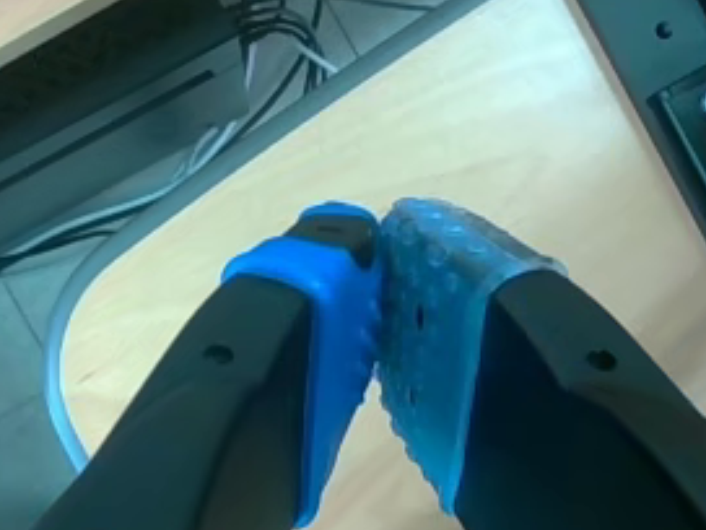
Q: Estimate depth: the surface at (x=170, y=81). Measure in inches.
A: 22.4
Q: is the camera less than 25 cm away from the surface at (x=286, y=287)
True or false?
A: true
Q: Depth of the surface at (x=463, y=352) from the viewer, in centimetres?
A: 10.8
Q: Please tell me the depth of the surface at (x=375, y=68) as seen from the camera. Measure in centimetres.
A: 37.1
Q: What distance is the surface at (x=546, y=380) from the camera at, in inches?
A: 3.6
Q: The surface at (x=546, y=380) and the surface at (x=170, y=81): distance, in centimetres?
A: 50.5
